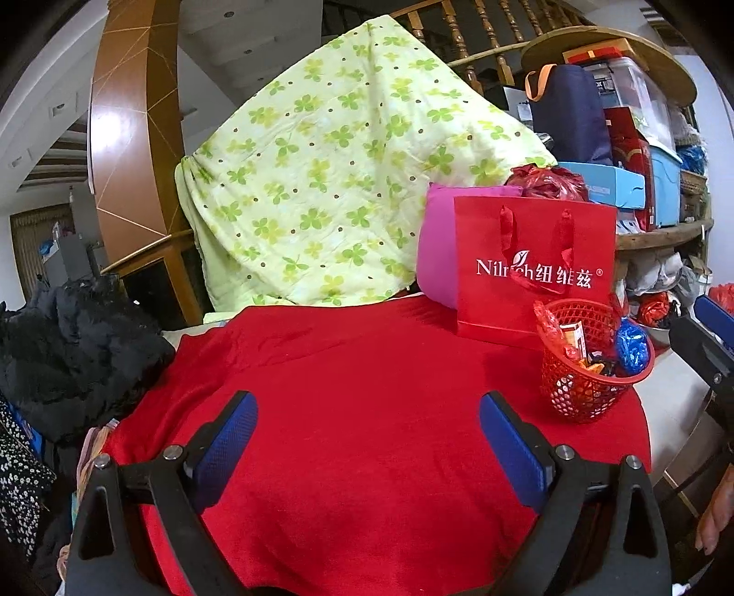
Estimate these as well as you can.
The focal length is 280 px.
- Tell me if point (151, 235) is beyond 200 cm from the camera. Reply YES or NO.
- NO
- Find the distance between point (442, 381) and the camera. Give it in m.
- Looks like 0.532 m.
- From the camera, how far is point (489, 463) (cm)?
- It's roughly 34.1 cm from the lens.
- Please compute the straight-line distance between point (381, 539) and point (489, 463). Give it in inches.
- Around 7.3 in, point to point.
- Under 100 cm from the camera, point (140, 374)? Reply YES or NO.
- YES
